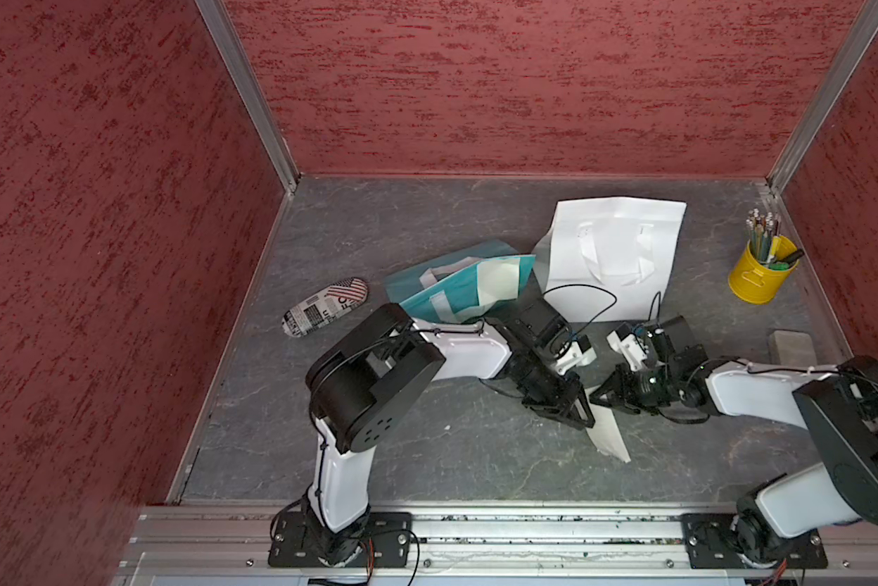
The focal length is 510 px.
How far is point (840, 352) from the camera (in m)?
1.006
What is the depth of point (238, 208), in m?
1.048
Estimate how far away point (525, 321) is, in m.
0.777
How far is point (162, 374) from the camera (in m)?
0.815
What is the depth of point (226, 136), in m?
0.996
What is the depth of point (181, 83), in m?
0.860
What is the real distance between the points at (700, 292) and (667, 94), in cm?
42.1
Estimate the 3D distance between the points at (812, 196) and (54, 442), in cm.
137.5
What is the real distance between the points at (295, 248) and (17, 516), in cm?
60.5
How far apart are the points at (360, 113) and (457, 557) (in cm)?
86.2
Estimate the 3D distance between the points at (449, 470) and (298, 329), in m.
0.382
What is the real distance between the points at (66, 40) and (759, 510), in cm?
105.9
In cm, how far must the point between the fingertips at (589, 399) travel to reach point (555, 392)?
12.5
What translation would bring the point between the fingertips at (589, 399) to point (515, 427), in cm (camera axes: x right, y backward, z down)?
-13.1, 2.3, 4.0
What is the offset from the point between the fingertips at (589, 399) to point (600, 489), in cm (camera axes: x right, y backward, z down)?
0.4, 8.4, 11.4
